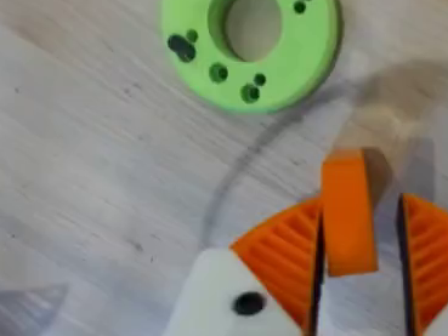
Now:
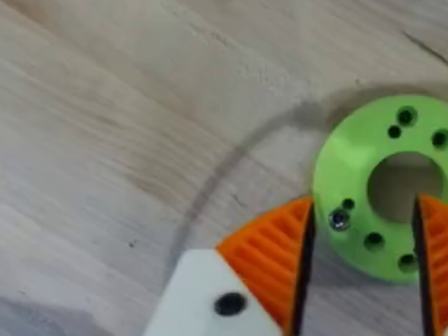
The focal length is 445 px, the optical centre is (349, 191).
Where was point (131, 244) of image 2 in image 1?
[17, 90]
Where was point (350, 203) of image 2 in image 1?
[197, 38]
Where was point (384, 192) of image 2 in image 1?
[237, 34]
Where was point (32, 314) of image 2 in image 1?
out of view
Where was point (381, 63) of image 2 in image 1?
out of view
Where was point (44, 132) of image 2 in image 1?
out of view
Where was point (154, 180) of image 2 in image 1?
[32, 27]
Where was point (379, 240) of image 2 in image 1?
[227, 75]
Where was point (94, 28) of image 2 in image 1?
out of view
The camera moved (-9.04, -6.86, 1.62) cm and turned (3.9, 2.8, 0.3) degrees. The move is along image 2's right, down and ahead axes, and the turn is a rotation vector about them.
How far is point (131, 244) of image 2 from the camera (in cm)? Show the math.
In image 1: (17, 90)
Lens distortion: small
With the camera's turn undone = (17, 90) rotated by (-3.9, -2.8, -0.3) degrees = (-14, 120)
Disparity in x = -14 - 131 = -145 px
Pixels from centre = -14 - 349 = -363 px
Depth = (focal length × move right - pixels from centre × move ahead) / disparity = (445 × (-9.04) - (-363) × 1.62) / (-145) = (-4022.8 - (-588.06)) / (-145) = -3434.74 / (-145) = 23.7 cm
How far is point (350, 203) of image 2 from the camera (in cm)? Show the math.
In image 1: (197, 38)
Lens distortion: small
With the camera's turn undone = (197, 38) rotated by (-3.9, -2.8, -0.3) degrees = (175, 70)
Disparity in x = 175 - 350 = -175 px
Pixels from centre = 175 - 349 = -174 px
Depth = (focal length × move right - pixels from centre × move ahead) / disparity = (445 × (-9.04) - (-174) × 1.62) / (-175) = (-4022.8 - (-281.88)) / (-175) = -3740.92 / (-175) = 21.4 cm
